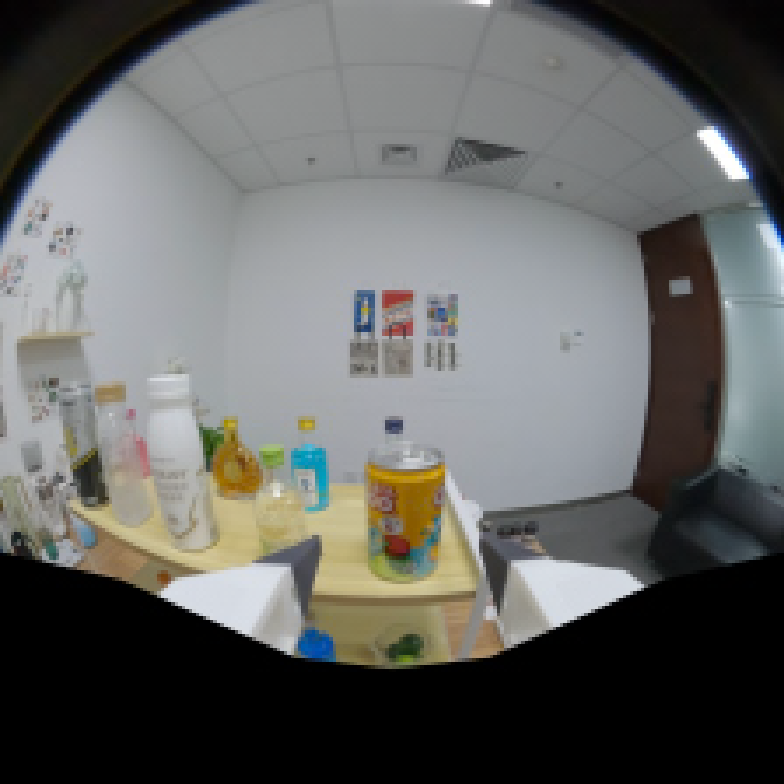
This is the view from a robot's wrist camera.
How much jaw opening does the yellow orange-juice can at column 404, row 512 require? Report lengths in millimeters. A rough figure will do.
=> About 51 millimetres across.
Which is more close to camera, the wooden table at column 351, row 572 or the blue bottle cap at column 393, row 425?
=> The wooden table is nearer.
Need the closer of the tall white bottle at column 176, row 463 and the amber bottle at column 232, row 460 to the camera.
=> That would be the tall white bottle.
